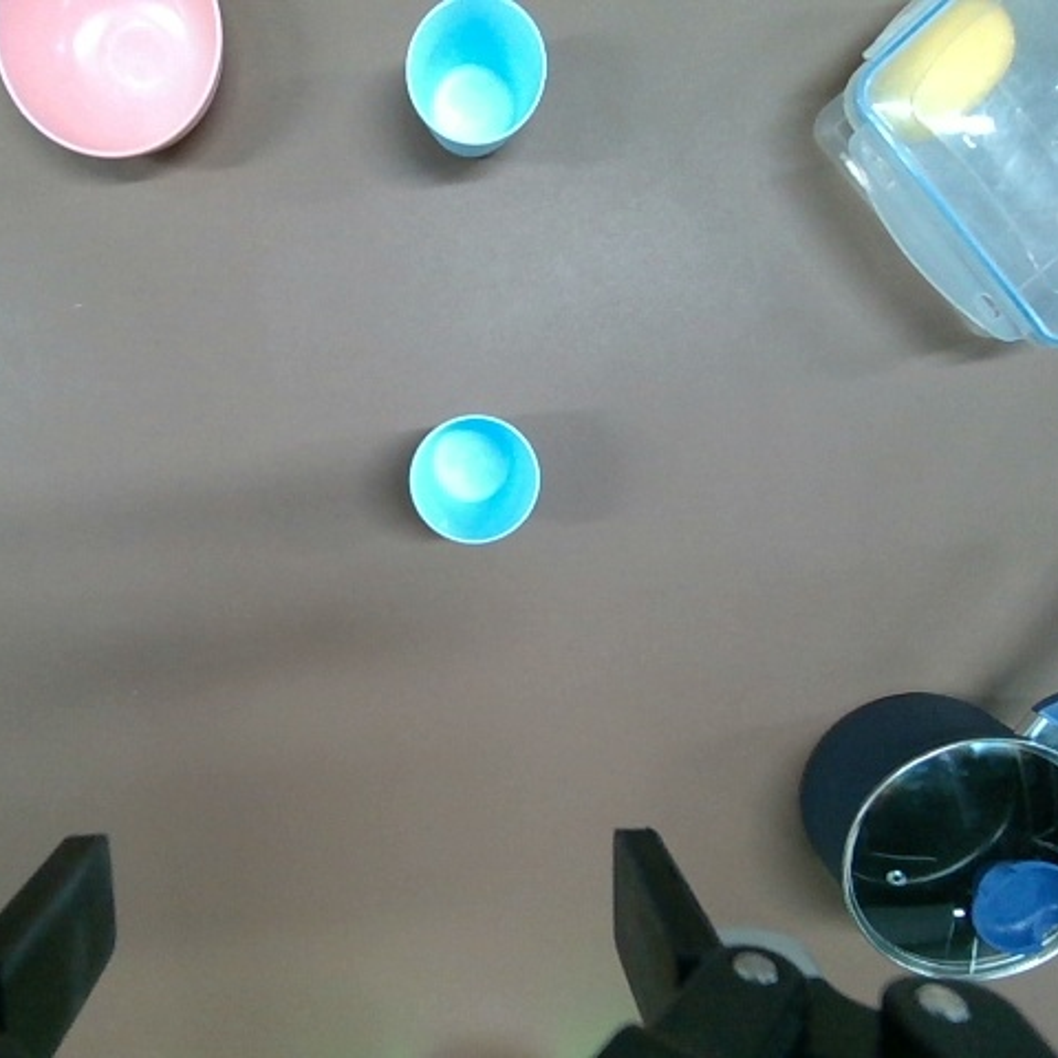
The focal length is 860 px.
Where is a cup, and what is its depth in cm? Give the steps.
Location: (477, 65)
Edges: (406, 78), (545, 78)
Apparent size = 545 - 406 = 139 px
Physical size ≈ 8.2 cm
Depth = focal length × physical size / apparent size = 860 × 8.2 / 139 = 50.7 cm
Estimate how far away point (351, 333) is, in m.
0.571
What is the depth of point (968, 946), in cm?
54.9
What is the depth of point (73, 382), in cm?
58.4
